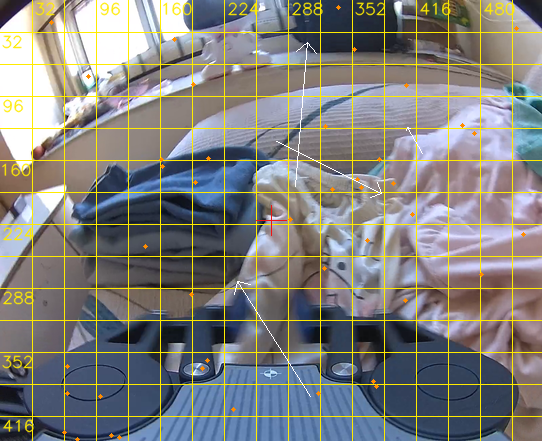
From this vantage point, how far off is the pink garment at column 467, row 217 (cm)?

15.1 cm

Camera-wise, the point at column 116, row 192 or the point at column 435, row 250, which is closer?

the point at column 435, row 250

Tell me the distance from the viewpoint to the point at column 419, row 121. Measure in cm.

29.7 cm

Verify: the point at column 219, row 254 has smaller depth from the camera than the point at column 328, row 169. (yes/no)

yes

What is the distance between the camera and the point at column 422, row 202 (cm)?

19.9 cm

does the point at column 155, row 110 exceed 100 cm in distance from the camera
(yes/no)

no

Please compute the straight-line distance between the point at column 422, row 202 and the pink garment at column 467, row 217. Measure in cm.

5.3 cm

